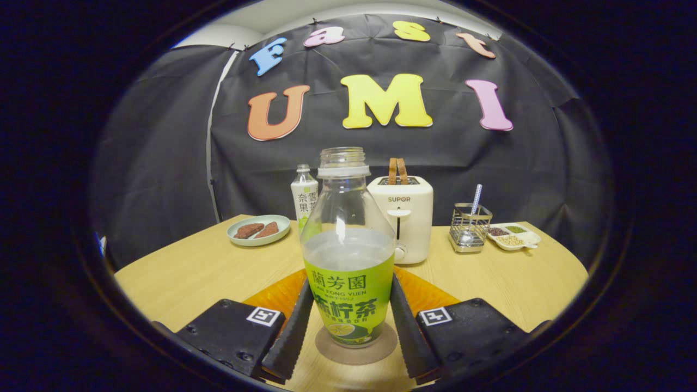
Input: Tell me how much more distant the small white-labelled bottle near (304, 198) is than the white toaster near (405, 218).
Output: around 0.059m
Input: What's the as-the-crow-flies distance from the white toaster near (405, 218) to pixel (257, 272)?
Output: around 0.298m
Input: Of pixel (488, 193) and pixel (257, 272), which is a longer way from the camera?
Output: pixel (488, 193)
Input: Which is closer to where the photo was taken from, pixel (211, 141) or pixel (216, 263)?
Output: pixel (216, 263)
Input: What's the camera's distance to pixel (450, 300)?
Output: around 0.079m
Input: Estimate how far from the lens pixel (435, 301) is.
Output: around 0.081m
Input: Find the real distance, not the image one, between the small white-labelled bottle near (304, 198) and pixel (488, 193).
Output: around 0.588m
